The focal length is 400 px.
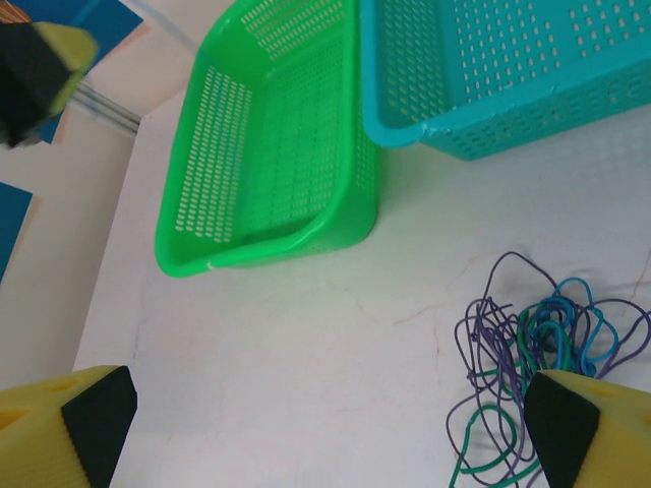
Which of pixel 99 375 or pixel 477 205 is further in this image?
pixel 477 205

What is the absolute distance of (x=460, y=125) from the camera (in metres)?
0.24

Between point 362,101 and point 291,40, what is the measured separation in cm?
31.5

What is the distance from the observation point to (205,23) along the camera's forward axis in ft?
2.12

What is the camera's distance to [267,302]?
442 millimetres

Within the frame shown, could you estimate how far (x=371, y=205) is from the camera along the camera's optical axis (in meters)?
0.37

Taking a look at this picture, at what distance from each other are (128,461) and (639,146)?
0.62m

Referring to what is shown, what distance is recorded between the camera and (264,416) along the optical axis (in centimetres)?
39.3

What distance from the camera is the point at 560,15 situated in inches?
12.96

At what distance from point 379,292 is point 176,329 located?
31.1 centimetres

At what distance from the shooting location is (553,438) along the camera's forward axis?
0.08m

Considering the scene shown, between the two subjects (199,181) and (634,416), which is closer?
(634,416)

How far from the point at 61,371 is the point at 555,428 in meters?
0.85

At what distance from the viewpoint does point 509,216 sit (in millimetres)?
308

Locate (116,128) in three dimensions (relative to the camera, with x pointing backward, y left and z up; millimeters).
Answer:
(-878, 458, 256)

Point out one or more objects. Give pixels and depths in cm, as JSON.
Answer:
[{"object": "green basket", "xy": [264, 244], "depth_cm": 32.8}]

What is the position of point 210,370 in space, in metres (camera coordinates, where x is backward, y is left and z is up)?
(-0.465, 0.132, -0.148)

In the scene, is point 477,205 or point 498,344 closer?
point 498,344
